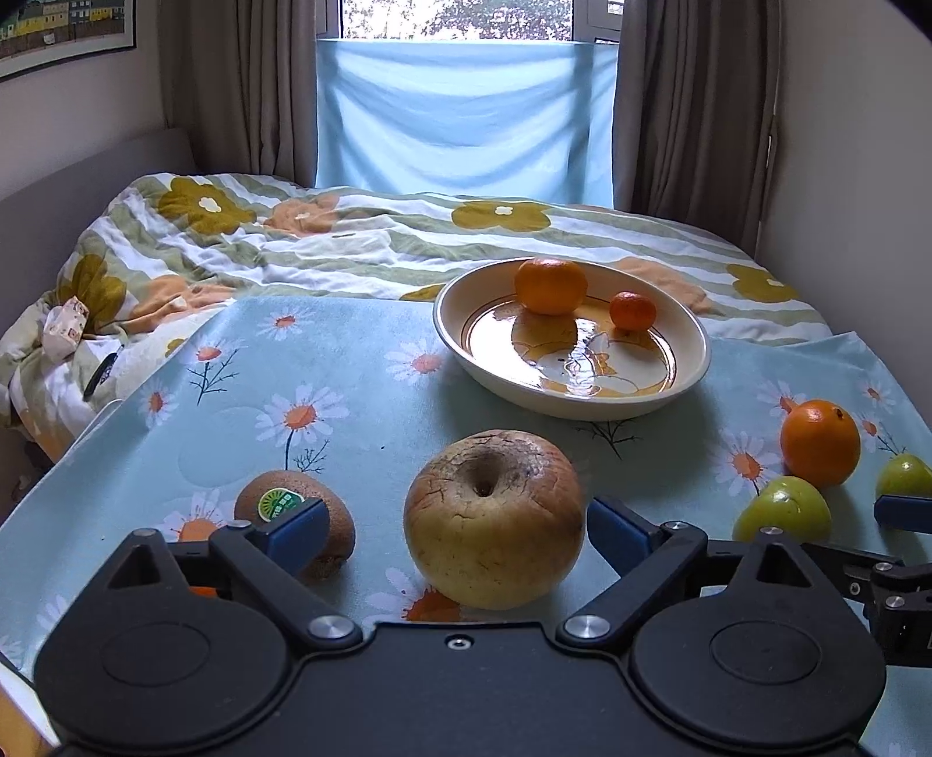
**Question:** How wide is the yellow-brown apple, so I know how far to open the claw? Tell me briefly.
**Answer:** roughly 6.7cm

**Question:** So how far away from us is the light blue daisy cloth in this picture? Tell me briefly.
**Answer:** Approximately 30.2cm.

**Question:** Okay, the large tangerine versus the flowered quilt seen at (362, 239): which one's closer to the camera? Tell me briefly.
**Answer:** Closer: the large tangerine

